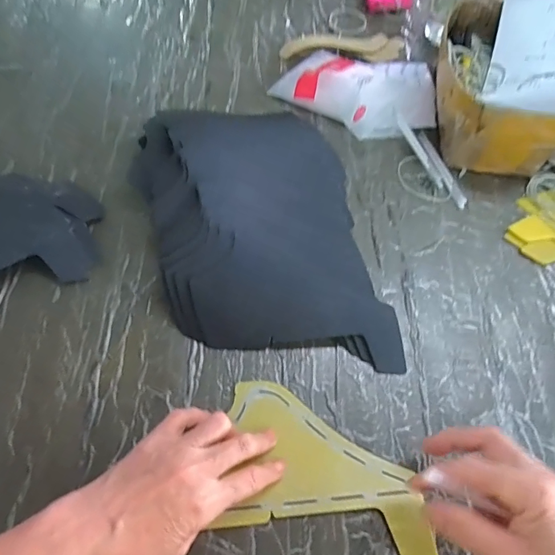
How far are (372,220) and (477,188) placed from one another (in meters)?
0.13

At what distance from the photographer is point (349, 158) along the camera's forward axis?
50.7 centimetres

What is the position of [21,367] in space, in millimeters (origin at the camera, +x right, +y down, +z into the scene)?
(-216, 76, 368)

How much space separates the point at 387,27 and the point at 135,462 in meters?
0.63

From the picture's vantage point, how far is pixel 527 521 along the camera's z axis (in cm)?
25.7

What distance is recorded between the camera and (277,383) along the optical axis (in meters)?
0.38

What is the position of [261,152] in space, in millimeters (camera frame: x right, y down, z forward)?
(-17, -130, 454)

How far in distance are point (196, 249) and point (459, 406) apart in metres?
0.27

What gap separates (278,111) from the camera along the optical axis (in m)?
0.54

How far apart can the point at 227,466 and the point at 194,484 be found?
0.087ft

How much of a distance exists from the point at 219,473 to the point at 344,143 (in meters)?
0.39

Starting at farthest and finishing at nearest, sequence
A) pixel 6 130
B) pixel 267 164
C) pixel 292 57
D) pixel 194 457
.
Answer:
pixel 292 57, pixel 6 130, pixel 267 164, pixel 194 457

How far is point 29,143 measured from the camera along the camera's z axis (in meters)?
0.48

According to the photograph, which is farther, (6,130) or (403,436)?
(6,130)

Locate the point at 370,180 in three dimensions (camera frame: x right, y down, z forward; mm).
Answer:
(106, -110, 497)

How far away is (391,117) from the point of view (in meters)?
0.52

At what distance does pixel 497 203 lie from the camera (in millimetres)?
486

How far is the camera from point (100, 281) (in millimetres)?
414

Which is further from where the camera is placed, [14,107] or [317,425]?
[14,107]

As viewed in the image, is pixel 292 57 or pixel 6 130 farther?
pixel 292 57

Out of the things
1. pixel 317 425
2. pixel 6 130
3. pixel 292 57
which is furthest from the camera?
pixel 292 57

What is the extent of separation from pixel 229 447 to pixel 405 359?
179mm

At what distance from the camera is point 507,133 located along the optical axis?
45.0cm
